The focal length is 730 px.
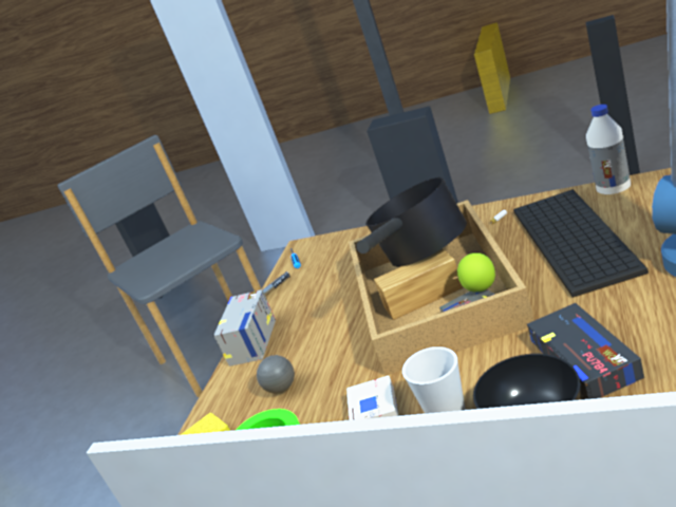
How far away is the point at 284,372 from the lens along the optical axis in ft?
4.084

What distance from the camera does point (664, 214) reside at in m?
1.147

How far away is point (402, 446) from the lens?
36.16 inches

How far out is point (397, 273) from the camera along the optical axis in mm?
1358

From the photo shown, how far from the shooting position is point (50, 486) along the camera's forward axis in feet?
8.445

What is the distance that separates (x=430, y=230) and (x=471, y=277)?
127mm

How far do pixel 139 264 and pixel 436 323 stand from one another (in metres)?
1.881

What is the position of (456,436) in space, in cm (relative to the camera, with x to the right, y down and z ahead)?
(14.4, 22.2, 88.8)

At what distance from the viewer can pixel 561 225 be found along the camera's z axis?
141.3cm

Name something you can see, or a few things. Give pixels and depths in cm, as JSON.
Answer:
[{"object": "pot", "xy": [415, 224], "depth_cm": 132.0}, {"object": "ball", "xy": [275, 374], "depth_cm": 123.9}, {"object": "box", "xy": [372, 400], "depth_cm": 113.2}, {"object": "cup", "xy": [440, 389], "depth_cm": 102.0}]

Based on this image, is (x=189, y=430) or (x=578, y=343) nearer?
(x=578, y=343)

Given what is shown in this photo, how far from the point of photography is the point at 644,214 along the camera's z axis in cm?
137.8

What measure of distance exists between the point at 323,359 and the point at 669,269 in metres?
0.601

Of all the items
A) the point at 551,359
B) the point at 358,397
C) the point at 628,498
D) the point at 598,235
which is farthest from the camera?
the point at 598,235

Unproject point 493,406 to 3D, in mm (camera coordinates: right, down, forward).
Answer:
(221, 217, 1042)

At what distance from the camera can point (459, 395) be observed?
3.444ft

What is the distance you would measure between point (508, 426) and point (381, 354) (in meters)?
0.366

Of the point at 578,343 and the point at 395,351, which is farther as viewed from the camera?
the point at 395,351
